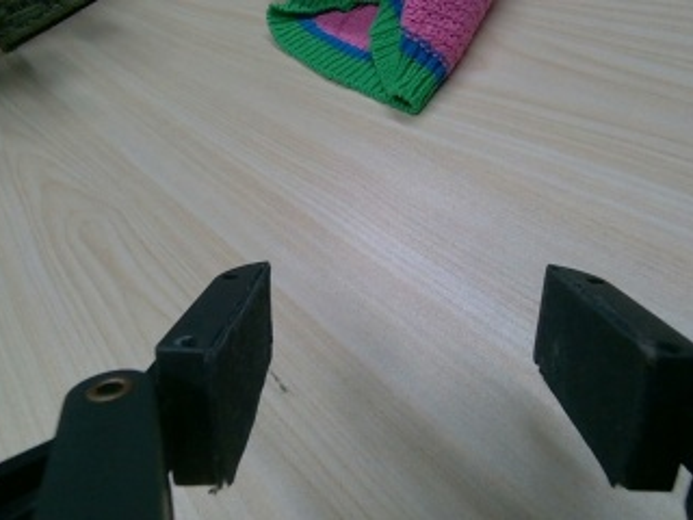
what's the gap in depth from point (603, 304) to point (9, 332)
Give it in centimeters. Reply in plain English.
Point (9, 332) is farther by 11 cm.

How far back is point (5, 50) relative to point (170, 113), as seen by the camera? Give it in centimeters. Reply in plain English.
My estimate is 12 cm.

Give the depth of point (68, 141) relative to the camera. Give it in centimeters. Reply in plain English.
26 cm, roughly.

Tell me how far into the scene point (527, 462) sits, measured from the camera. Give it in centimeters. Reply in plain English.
Estimated at 11 cm.

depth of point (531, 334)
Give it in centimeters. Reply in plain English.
Its depth is about 13 cm.

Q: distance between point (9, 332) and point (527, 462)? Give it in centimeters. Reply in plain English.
About 19 cm, straight-line.

